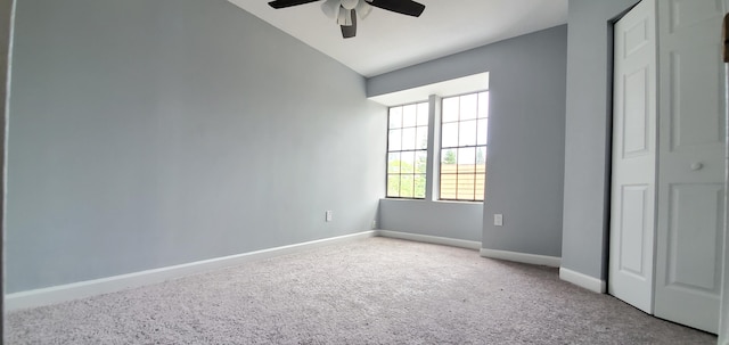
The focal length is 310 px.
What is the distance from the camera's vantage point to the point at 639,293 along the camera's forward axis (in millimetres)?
1897

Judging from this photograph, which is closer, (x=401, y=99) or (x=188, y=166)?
(x=188, y=166)

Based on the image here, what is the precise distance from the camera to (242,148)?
284cm

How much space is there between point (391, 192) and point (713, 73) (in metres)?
3.56

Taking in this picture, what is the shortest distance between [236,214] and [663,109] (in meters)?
3.20

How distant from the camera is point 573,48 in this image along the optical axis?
2518 mm

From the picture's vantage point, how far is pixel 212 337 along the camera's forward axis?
1.45 m

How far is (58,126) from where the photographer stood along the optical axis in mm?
1854

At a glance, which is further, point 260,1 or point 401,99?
point 401,99

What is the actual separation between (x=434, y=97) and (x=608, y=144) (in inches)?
90.5

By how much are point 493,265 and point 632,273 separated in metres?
1.11

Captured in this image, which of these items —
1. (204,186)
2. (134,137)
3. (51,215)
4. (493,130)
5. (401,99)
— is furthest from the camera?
(401,99)

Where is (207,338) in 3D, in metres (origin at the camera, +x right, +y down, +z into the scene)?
(-0.74, 0.78, 1.44)

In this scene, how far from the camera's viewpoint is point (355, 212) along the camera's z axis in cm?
420

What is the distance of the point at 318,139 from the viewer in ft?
12.0

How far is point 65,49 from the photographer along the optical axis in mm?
1876

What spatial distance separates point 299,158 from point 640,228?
2.93 meters

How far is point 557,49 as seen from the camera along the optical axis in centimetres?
300

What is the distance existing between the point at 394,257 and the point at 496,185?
136cm

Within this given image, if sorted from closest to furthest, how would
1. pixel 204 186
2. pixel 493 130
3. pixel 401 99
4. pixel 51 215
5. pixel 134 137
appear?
pixel 51 215
pixel 134 137
pixel 204 186
pixel 493 130
pixel 401 99

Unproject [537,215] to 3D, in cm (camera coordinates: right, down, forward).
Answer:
(175, 44, 309)

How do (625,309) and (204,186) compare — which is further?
(204,186)

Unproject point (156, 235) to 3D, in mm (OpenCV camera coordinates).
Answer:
(-1539, 464, 2264)
